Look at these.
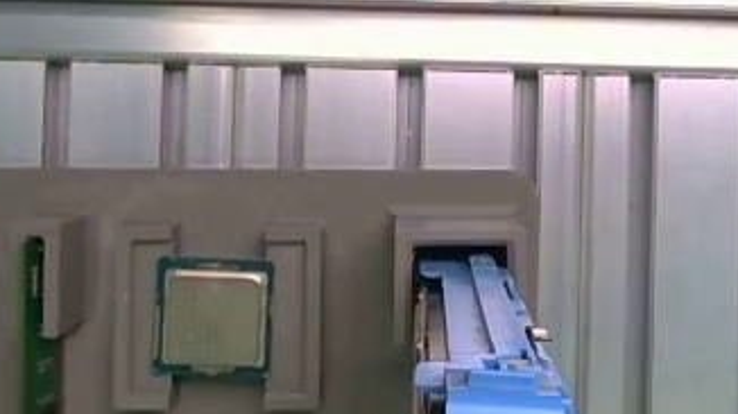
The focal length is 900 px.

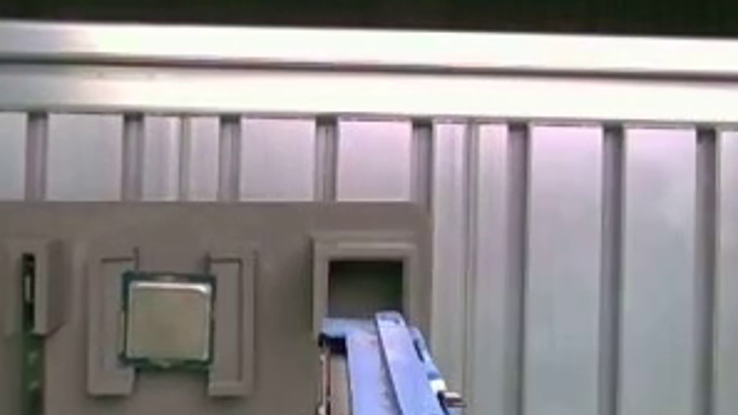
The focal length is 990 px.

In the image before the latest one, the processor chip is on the left.
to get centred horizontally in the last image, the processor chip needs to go right.
